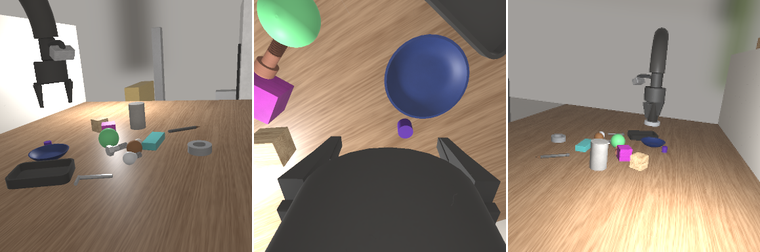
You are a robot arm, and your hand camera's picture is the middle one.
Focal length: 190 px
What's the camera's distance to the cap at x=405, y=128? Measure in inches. It's roughly 10.3 in from the lens.
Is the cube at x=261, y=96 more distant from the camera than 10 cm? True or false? true
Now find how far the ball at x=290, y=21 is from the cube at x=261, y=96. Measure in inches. Straight line: 3.8 in.
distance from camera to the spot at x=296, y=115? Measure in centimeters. It's roughly 28.2 cm from the lens.
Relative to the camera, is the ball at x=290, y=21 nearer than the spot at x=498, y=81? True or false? true
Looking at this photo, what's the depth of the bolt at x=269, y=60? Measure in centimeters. 22.5 cm.
